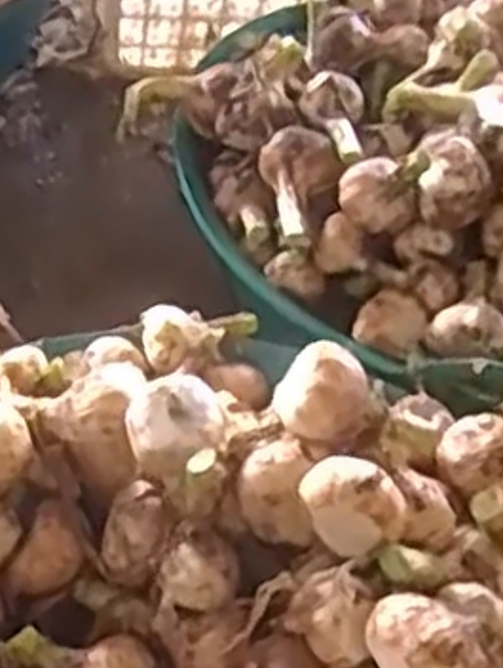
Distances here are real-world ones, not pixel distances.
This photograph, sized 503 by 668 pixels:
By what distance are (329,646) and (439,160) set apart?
0.38 m

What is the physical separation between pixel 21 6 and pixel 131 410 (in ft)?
2.00

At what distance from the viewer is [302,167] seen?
0.89 metres

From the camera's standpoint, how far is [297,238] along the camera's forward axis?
2.884 feet

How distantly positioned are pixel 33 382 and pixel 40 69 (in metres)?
0.66

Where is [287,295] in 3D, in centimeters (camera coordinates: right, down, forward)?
(2.7, -3.1, 89.8)

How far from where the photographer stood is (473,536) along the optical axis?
66.7 centimetres

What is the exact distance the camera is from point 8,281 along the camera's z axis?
1.10 metres

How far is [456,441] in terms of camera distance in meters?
0.71

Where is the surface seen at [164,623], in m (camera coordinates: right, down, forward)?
(-0.049, 0.159, 0.654)

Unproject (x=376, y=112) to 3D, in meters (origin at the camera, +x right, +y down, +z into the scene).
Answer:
(0.106, -0.188, 0.980)

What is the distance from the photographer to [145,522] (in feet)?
2.25

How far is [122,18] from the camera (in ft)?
4.13

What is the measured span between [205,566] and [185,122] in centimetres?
45.0

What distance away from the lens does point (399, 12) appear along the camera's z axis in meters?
1.03

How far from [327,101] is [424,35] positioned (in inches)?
5.70

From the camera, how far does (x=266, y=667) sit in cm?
63.4

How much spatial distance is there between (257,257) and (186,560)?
0.32 m
